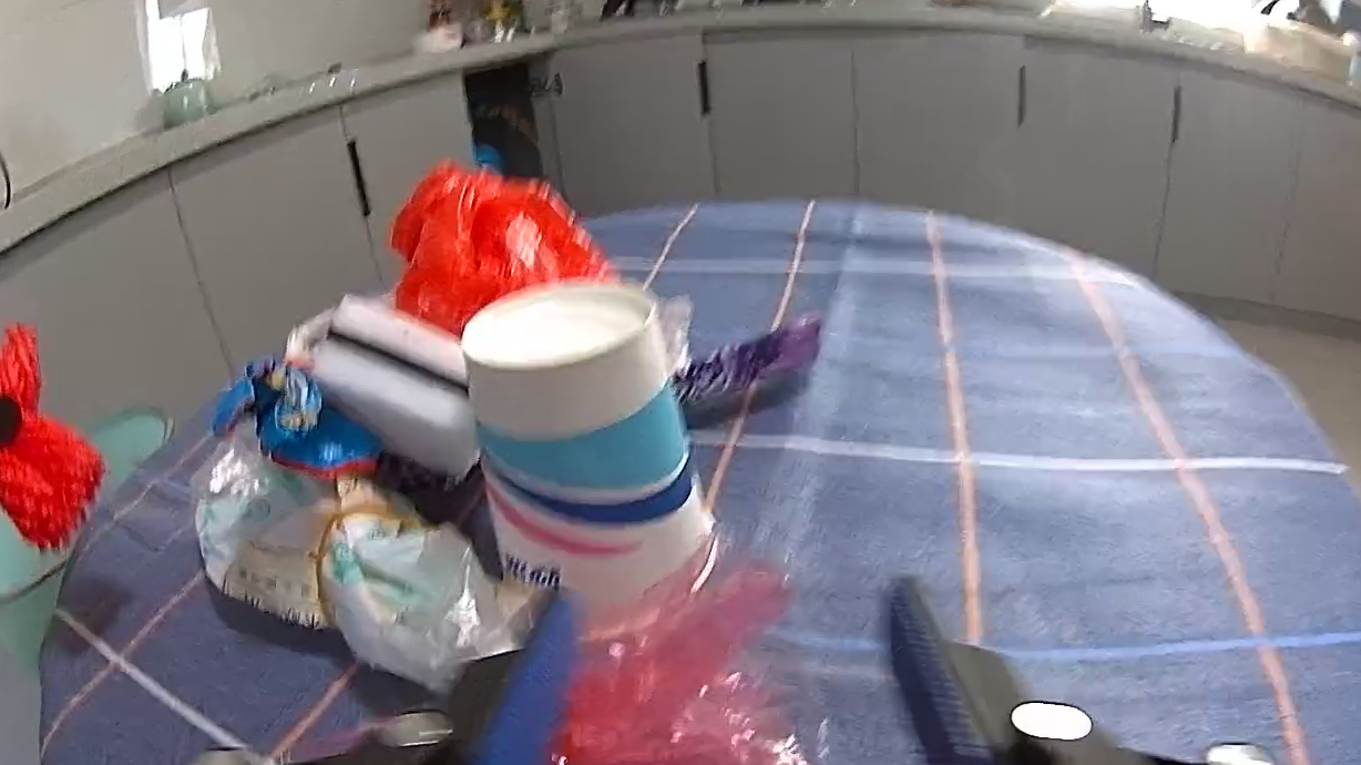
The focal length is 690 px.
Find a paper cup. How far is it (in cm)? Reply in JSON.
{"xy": [575, 450], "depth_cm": 16.3}
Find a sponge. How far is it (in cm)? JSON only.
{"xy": [400, 371], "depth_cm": 18.2}
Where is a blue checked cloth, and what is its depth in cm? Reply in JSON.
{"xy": [1065, 417], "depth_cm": 25.7}
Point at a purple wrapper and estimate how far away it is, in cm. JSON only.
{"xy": [743, 366], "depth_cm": 27.0}
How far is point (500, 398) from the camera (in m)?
0.157
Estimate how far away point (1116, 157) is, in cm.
146.0
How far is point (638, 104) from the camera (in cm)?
171.0
